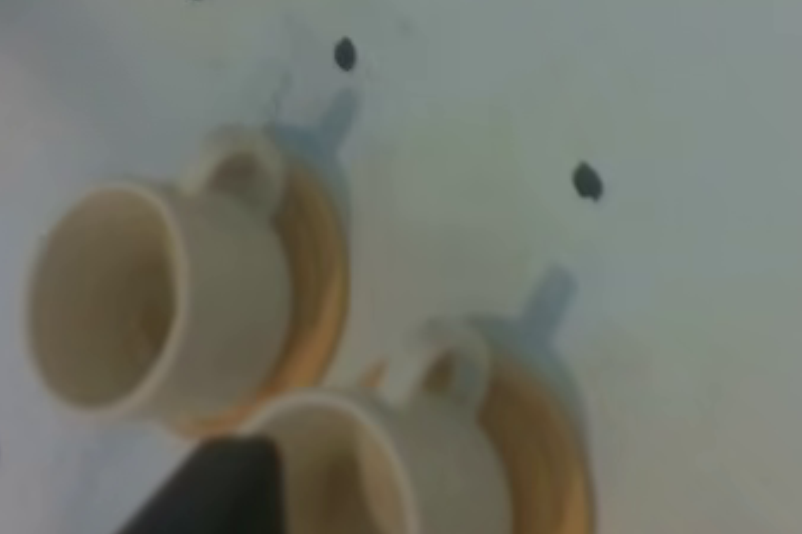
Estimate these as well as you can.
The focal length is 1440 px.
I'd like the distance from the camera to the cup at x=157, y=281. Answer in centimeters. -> Approximately 36.7 cm
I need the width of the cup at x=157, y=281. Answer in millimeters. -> Approximately 60 mm
